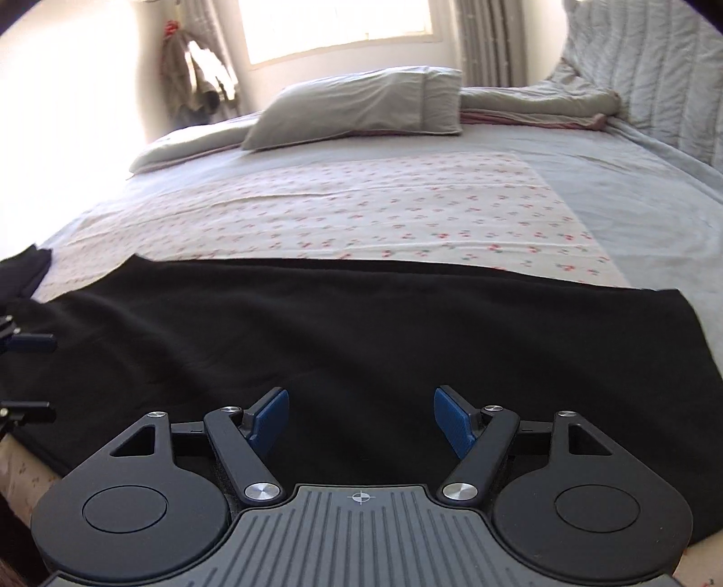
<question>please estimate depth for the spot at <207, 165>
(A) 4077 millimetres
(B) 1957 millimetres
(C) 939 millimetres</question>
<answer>C</answer>
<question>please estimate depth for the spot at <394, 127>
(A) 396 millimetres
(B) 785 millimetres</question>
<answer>B</answer>
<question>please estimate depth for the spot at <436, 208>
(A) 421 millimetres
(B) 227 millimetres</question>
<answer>A</answer>
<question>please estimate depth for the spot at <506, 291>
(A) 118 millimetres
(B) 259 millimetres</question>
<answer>B</answer>
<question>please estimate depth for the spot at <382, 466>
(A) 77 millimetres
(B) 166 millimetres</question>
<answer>B</answer>
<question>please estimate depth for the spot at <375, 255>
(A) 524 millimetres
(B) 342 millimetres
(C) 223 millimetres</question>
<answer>B</answer>
